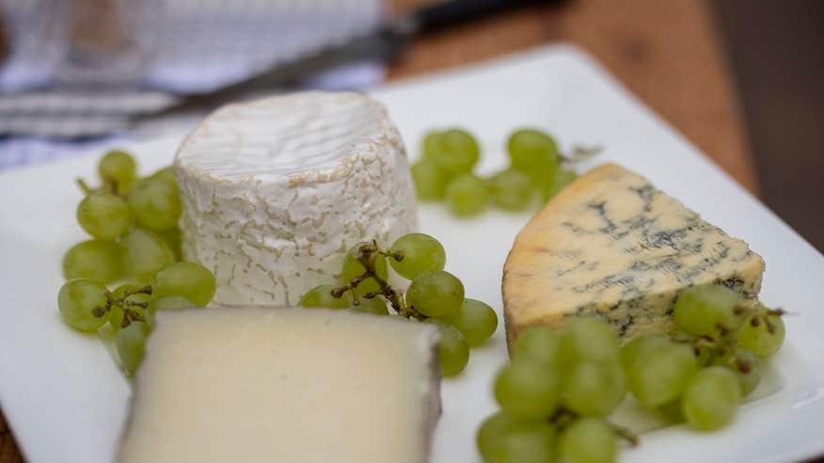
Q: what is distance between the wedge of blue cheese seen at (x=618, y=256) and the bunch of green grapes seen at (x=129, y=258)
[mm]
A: 165
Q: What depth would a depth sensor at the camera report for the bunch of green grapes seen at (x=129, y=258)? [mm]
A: 484
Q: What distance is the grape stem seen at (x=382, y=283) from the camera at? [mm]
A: 433
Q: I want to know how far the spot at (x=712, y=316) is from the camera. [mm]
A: 415
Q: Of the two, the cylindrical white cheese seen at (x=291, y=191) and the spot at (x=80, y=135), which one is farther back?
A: spot at (x=80, y=135)
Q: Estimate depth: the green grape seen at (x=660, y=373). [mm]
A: 403
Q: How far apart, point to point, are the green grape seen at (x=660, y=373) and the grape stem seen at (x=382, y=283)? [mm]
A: 88
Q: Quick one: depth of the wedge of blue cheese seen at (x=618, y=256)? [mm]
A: 445
